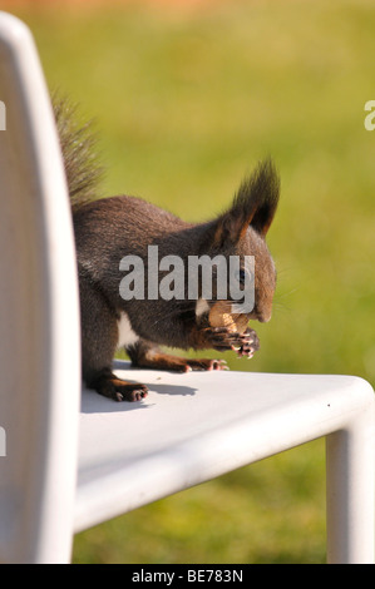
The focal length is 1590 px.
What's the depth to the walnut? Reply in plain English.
The camera depth at the walnut is 1.21 meters.

